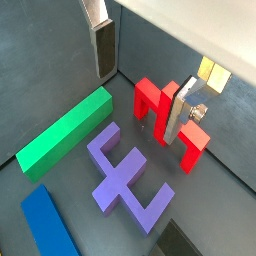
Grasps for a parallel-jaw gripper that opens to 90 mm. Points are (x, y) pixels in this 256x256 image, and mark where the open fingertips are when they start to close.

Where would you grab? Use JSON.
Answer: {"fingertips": [[117, 163], [140, 187]]}

